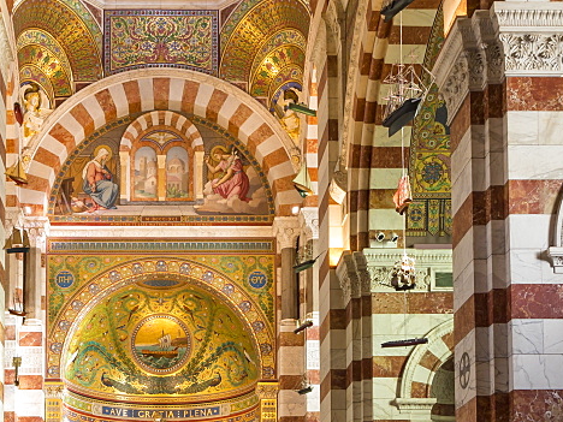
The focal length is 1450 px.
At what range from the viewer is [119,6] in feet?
99.2

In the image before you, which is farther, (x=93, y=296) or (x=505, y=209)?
(x=93, y=296)

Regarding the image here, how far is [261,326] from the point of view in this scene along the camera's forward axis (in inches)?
1228

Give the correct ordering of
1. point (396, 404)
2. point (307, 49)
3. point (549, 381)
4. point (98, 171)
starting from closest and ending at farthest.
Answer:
point (549, 381), point (396, 404), point (307, 49), point (98, 171)

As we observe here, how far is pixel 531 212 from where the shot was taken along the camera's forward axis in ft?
40.2

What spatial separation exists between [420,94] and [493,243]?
367 cm

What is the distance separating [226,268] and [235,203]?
1444 mm

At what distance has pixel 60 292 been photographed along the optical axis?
31.3 m

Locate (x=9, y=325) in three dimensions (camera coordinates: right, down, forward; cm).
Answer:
(-542, 228, 2860)

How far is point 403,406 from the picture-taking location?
60.4 feet

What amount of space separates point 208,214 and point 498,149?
19.7m

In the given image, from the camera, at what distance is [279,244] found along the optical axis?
3093cm

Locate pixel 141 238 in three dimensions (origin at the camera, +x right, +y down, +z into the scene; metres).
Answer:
(-3.06, 0.60, 31.65)

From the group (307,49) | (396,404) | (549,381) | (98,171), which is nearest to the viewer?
(549,381)

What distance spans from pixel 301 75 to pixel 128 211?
5040 mm

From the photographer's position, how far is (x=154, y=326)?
33.7 meters

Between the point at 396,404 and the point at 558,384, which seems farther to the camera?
the point at 396,404

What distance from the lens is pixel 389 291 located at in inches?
735

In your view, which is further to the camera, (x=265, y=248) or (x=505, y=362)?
(x=265, y=248)

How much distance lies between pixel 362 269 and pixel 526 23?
22.1 ft

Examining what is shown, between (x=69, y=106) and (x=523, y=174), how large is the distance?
1895 cm

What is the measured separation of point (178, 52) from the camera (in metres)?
30.5

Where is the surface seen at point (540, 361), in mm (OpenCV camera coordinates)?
(2098, 1223, 11999)
